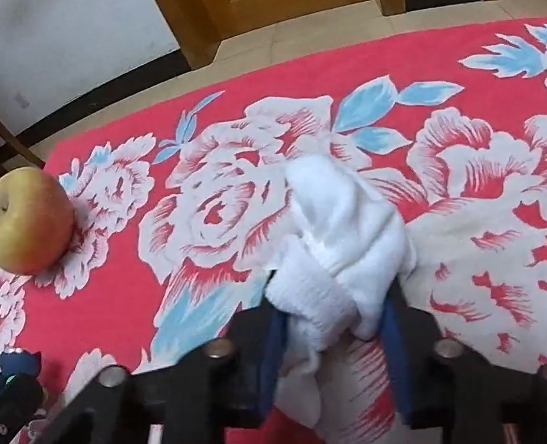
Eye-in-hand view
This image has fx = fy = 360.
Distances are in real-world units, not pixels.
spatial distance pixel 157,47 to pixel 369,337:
1677 mm.
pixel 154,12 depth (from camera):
1310 mm.
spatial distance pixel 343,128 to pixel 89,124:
1880 mm.
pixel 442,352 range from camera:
75 mm.
